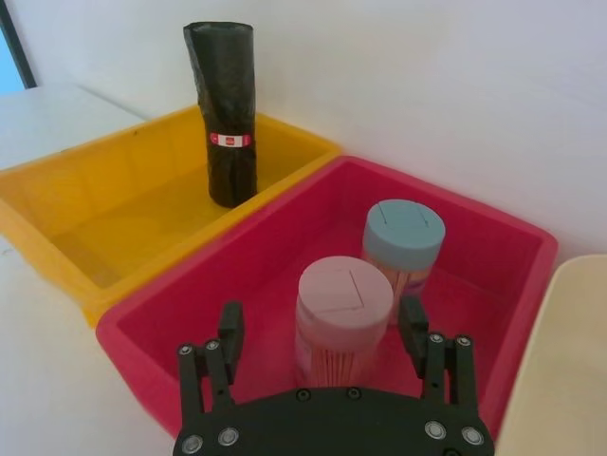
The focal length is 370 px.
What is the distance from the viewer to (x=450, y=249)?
0.299 metres

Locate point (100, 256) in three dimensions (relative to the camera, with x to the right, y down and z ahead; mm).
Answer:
(-172, 24, 310)

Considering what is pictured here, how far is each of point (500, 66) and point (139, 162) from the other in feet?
1.029

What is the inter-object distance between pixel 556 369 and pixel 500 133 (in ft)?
0.539

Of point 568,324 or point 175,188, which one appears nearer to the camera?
point 568,324

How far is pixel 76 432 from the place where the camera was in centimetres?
21.1

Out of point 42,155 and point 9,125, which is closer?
point 42,155

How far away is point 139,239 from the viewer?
1.076 ft

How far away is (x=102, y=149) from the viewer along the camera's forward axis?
0.327m

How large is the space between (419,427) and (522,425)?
16.8cm

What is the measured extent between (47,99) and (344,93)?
49.4 centimetres

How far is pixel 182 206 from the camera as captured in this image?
14.32 inches

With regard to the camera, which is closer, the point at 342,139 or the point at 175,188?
the point at 342,139

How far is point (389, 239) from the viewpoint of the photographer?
22.1 cm

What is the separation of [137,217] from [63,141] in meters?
0.218

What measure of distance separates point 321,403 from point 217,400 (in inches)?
1.52

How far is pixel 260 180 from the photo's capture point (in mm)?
391

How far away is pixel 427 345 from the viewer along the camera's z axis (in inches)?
5.81

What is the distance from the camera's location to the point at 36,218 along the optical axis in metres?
0.307

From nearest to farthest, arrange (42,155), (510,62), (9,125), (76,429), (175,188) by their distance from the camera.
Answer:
(76,429), (510,62), (175,188), (42,155), (9,125)

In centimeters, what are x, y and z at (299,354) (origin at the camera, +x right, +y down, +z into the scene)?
(-0.3, 7.0, 20.7)

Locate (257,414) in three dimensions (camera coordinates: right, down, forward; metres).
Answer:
(-0.014, 0.053, 0.106)

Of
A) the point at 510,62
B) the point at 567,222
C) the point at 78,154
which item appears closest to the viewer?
the point at 510,62
